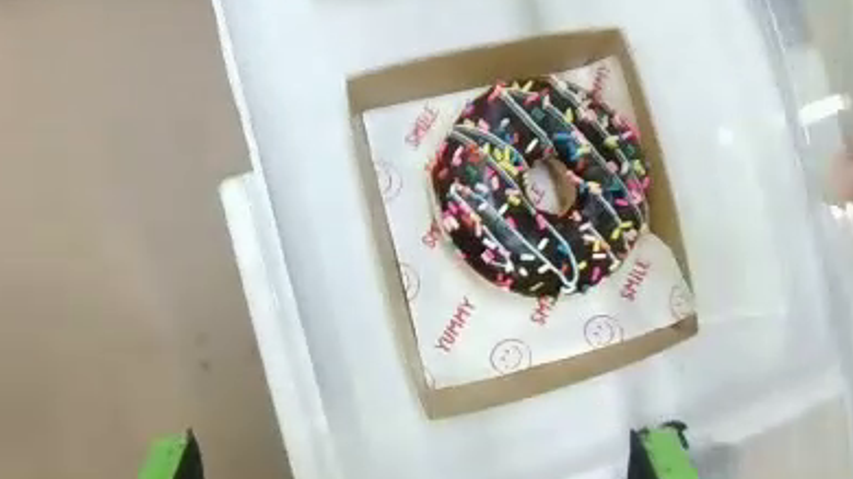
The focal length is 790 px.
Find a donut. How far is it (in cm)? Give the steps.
Pixel: (517, 127)
Edge pixels: (453, 125), (626, 252)
Size in pixels = sqrt((626 - 453)**2 + (252 - 125)**2) = 215 px
Real size ~ 8.8 cm
Depth = focal length * real size / size in pixels = 790 * 8.8 / 215 = 32.3 cm
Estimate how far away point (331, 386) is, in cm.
32.5
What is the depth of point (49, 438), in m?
0.312
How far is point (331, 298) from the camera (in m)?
0.329
